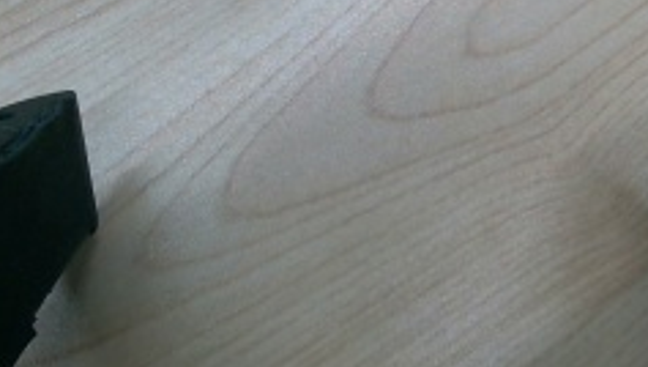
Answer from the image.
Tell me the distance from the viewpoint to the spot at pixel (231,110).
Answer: 11.0 cm
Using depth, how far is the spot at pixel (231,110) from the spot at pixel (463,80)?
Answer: 4.4 cm
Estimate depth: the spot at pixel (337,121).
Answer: 10.8 cm
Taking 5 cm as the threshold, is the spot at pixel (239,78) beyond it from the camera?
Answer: Yes
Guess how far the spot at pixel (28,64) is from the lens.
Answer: 11.3 cm
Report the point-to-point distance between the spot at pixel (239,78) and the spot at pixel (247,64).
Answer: 0.3 cm
